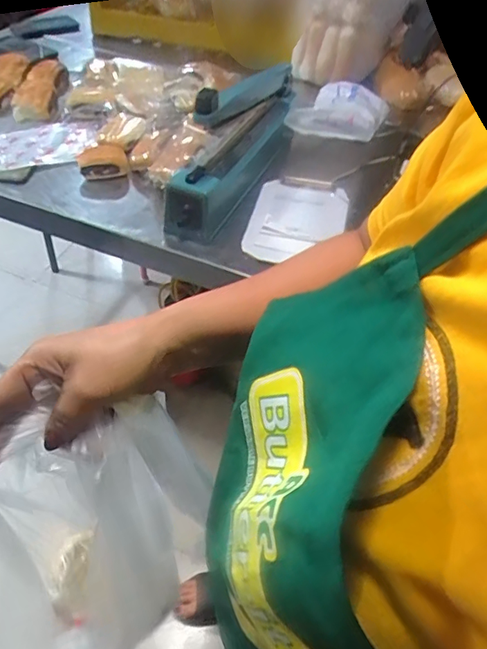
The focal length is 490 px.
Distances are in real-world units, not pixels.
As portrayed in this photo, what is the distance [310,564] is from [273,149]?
80.5 centimetres

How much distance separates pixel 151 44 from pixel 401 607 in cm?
129.4

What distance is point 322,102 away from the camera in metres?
0.962

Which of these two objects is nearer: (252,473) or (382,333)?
(382,333)

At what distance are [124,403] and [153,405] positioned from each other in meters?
0.026

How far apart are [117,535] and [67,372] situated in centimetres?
13.7

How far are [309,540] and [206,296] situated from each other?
213 millimetres

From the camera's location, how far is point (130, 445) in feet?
1.100

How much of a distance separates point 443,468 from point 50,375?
0.785 ft

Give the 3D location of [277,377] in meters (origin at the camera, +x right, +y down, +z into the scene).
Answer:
(0.020, 0.031, 0.283)

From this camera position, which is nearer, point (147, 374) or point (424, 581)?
point (424, 581)

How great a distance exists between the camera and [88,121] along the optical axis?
0.907 m

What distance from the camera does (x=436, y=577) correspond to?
0.178 metres

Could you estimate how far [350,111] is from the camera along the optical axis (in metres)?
0.968

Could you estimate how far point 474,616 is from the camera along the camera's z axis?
166 mm

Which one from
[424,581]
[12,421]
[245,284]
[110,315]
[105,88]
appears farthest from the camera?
[110,315]

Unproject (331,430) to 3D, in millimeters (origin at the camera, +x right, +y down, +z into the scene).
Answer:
(42, 51, 237)

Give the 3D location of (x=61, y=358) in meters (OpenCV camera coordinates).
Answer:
(-0.116, 0.021, 0.312)

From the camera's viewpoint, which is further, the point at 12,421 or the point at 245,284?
the point at 245,284

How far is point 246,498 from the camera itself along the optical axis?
10.93 inches

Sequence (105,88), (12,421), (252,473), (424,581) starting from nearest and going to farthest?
(424,581) < (252,473) < (12,421) < (105,88)

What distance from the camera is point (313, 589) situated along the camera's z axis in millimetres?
177

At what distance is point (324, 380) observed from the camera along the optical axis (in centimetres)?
25.5
